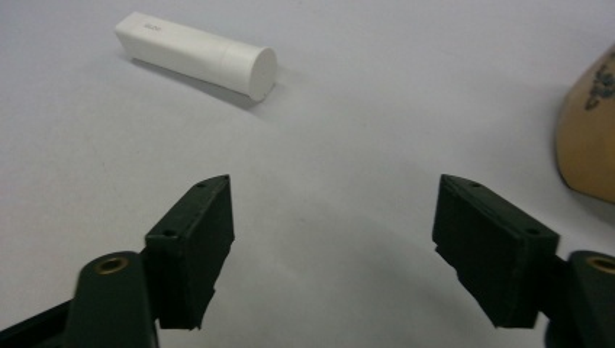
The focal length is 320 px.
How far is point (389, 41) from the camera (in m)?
0.190
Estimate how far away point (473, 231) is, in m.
0.078
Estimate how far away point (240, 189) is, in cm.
13.8
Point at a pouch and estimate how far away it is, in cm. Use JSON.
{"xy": [589, 138], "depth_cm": 12.5}
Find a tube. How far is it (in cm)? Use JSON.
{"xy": [195, 54], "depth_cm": 15.5}
